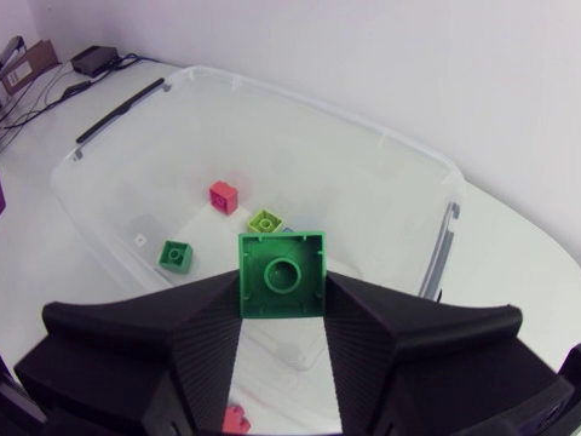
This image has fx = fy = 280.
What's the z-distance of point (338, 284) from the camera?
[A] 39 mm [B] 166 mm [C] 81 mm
C
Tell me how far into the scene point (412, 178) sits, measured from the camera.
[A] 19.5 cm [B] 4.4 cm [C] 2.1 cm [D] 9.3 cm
A
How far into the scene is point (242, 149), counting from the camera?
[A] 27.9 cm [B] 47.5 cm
A
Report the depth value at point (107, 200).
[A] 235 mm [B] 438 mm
A
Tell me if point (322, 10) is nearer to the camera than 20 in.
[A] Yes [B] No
A
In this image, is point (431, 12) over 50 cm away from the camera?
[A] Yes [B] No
B
